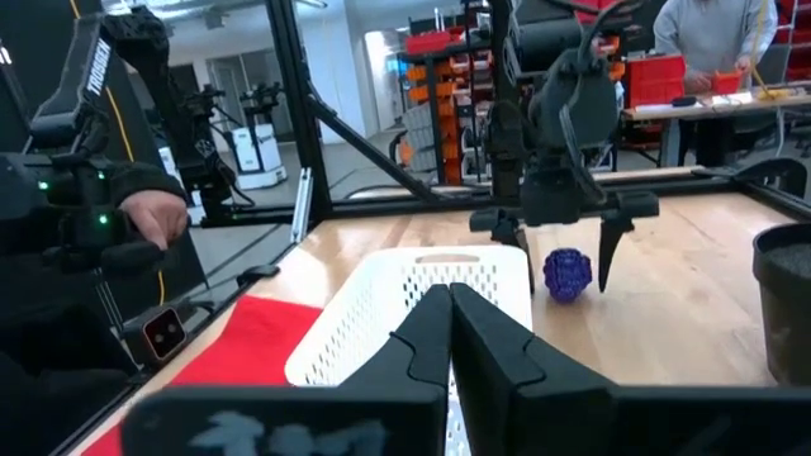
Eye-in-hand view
finger-to-container at pixel 781,265 gap:
27.2 centimeters
